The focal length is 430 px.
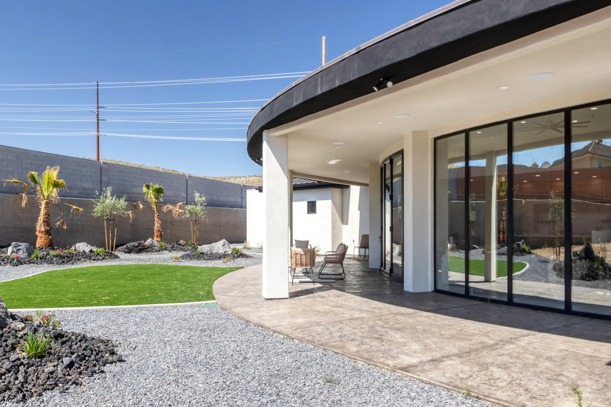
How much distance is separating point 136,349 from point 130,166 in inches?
656

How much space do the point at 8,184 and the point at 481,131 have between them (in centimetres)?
1614

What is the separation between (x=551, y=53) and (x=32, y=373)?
5924mm

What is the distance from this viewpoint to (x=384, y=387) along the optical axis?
3.68m

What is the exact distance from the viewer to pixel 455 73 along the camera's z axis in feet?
15.9

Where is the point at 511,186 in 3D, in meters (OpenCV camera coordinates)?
(3.39, -0.24, 7.32)

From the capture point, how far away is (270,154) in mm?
8163

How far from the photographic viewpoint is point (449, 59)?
4.65 m

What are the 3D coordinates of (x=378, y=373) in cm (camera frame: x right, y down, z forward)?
(69, 165, 402)

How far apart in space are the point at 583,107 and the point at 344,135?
3.97 metres

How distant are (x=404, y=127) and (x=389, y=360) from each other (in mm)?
5078

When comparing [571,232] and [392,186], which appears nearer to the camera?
[571,232]

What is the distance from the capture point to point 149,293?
8.68 meters

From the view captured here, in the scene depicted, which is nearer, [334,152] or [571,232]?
[571,232]

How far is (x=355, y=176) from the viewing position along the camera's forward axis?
15.3 m

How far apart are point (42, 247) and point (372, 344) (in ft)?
48.5

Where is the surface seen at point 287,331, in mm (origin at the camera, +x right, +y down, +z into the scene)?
(-247, 1713, 5520)

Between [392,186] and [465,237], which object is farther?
[392,186]

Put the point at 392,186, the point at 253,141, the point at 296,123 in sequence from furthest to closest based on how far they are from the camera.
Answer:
the point at 392,186, the point at 253,141, the point at 296,123

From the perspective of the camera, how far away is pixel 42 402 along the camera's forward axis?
3.32 meters

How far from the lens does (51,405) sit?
3.27 metres

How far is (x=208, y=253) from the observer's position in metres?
17.6

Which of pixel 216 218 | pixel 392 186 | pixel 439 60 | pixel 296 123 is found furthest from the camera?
pixel 216 218
